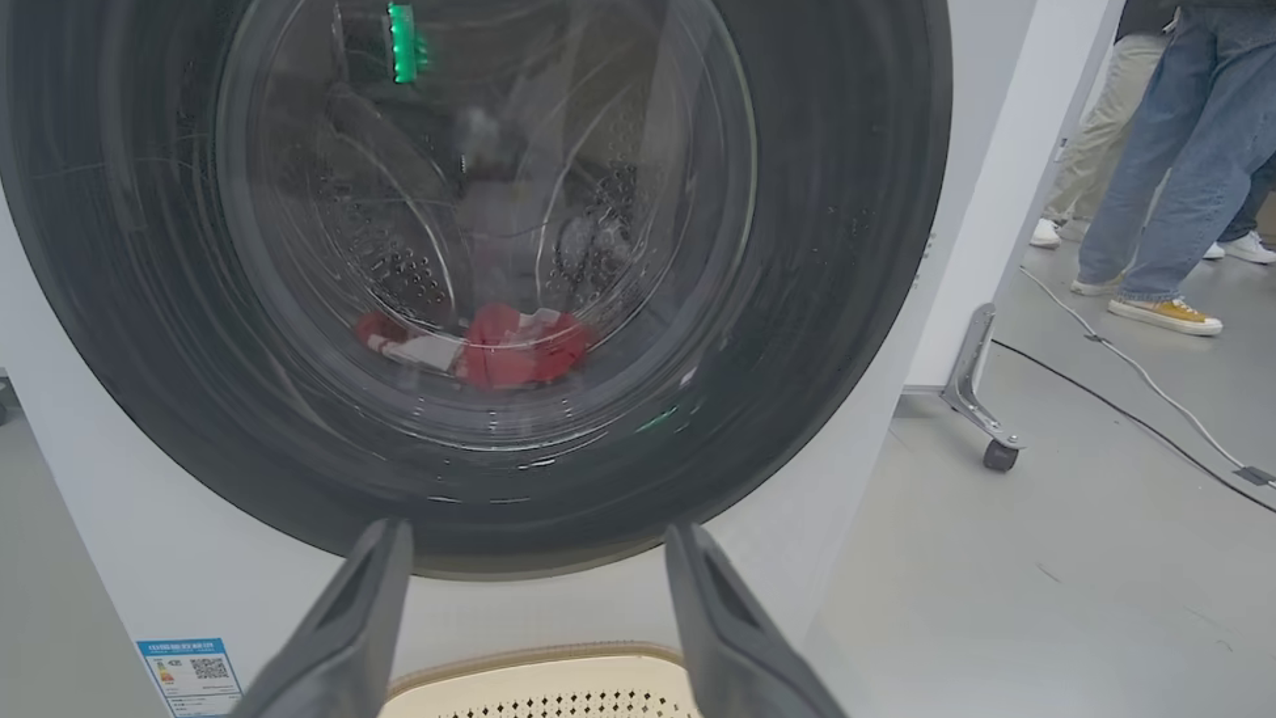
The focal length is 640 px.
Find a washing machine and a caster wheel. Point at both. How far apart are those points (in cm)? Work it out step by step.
Washing machine: pixel (436, 248), depth ≈ 42.6 cm
Caster wheel: pixel (1001, 457), depth ≈ 97.7 cm
Gap in the image plane ≈ 79.9 cm
Depth gap = 97.7 − 42.6 = 55.1 cm
Straight-line distance = √(gap in the image plane² + depth gap²) = √(79.9² + 55.1²) = 97.1 cm
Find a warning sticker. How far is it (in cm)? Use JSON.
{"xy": [191, 671], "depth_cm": 49.7}
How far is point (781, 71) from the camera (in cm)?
30.4
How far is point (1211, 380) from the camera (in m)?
1.302
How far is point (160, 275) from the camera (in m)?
0.317
